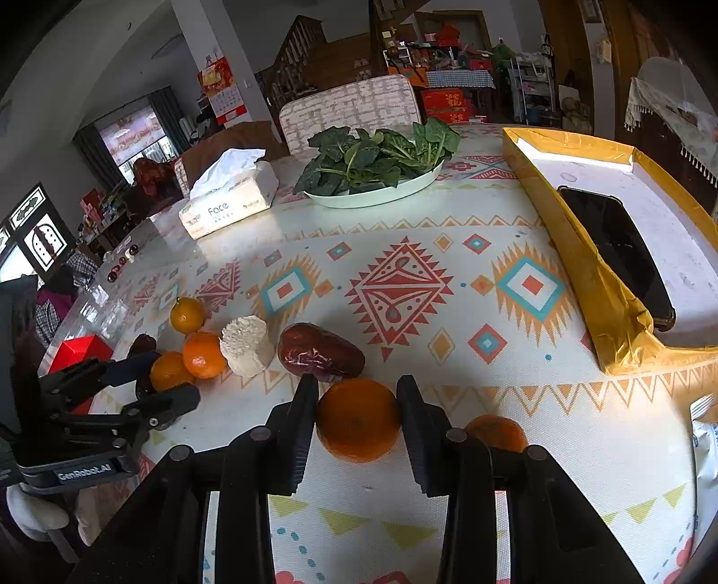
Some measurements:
- closer to camera: the orange at (358,420) or the red date at (320,351)?
- The orange.
- closer to camera: the tissue box at (229,202) or pixel (558,224)?
- Pixel (558,224).
- closer to camera: pixel (407,81) or pixel (180,341)?
- Pixel (180,341).
- closer to camera: pixel (493,470) or pixel (234,299)?
- Pixel (493,470).
- Give the depth of pixel (317,218) relative to the camera. In cm, please.
- 28.9 cm.
- Find out if pixel (332,232) is farther than 10 cm from the camera
True or false?
- True.
- What's the 3D distance pixel (493,470) to pixel (234,299), in cm?
- 23.4 cm.
- What's the spatial distance between the tissue box at (229,202) and pixel (180,341), in cm?
- 20.9 cm.
